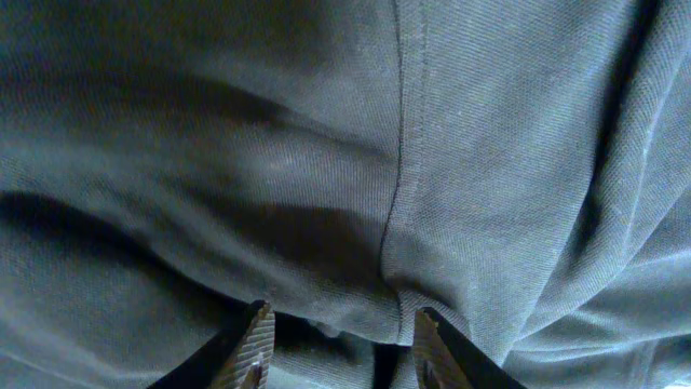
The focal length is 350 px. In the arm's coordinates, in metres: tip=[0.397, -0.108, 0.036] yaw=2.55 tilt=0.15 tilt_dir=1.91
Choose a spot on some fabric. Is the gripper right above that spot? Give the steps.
Fabric: at (358, 161)
Spot straight below the gripper: (335, 260)
Offset right in the picture ≈ 0.008 m
Offset up in the picture ≈ 0.033 m
Picture right, in the arm's axes = (cos(yaw), sin(yaw)) = (cos(2.55), sin(2.55)) = (-0.830, 0.558)
Picture up, in the arm's axes = (-sin(yaw), cos(yaw)) = (-0.558, -0.830)
Move = offset right × picture right + offset up × picture up = 0.008 × (-0.830, 0.558) + 0.033 × (-0.558, -0.830) = (-0.025, -0.023) m
New position = tip + move = (0.397, -0.108) + (-0.025, -0.023) = (0.372, -0.131) m
Length of the move = √((-0.025)² + (-0.023)²) = 0.034 m
Lined up (within 0.02 m)? 0.034 ≥ 0.02, so no
